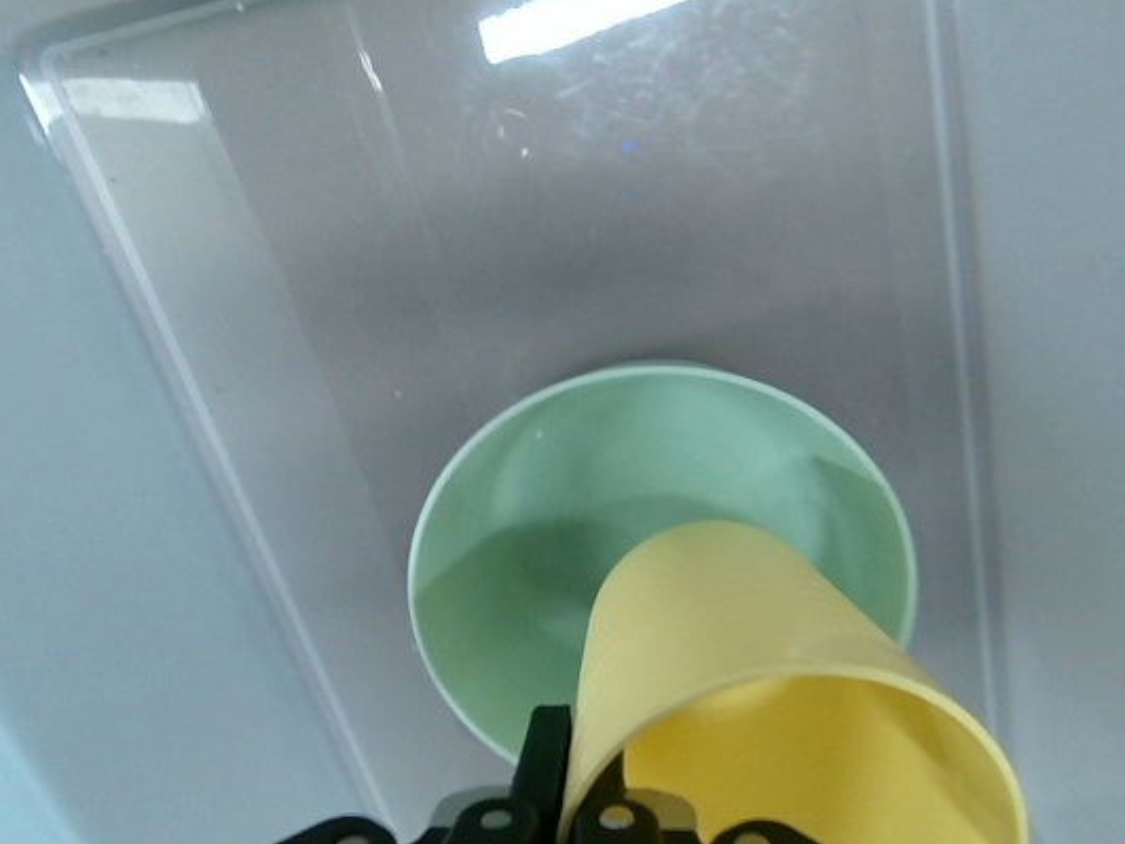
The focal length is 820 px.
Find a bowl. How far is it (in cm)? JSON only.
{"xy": [622, 479], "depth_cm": 22.7}
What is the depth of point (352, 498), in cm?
23.3
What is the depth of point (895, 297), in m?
0.210
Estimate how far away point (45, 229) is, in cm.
19.7
